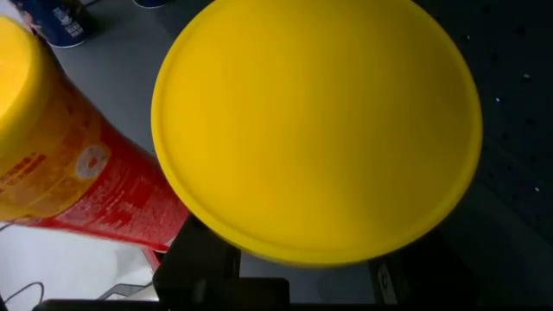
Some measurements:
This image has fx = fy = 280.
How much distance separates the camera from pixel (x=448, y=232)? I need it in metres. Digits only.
0.270

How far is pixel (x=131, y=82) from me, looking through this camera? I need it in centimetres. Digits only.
36.4

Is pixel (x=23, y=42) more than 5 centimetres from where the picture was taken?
yes

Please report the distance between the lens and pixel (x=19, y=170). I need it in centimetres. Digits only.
9.3

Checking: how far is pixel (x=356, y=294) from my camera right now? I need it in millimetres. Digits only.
249

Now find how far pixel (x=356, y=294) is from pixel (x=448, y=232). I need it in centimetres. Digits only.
10.6

